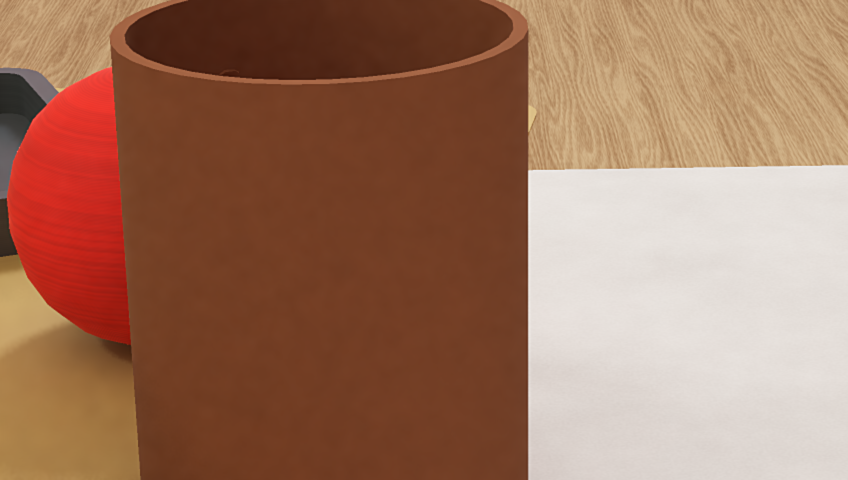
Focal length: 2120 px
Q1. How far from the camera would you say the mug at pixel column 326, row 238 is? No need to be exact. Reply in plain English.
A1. In this image, the depth of the mug at pixel column 326, row 238 is roughly 407 mm.

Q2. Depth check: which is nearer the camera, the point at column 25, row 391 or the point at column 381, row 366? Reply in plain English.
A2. Of the point at column 25, row 391 and the point at column 381, row 366, the lower depth value goes to the point at column 381, row 366.

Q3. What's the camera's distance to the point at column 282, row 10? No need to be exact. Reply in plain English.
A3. As far as I can tell, the point at column 282, row 10 is 475 mm from the camera.

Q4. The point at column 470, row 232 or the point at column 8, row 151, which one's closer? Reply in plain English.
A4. In the depth comparison of the point at column 8, row 151 and the point at column 470, row 232, the closer one is the point at column 470, row 232.

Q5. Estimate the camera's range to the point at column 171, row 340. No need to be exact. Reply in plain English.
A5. Relative to the camera, the point at column 171, row 340 sits at a depth of 428 mm.

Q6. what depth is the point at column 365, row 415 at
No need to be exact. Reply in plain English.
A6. Relative to the camera, the point at column 365, row 415 sits at a depth of 420 mm.

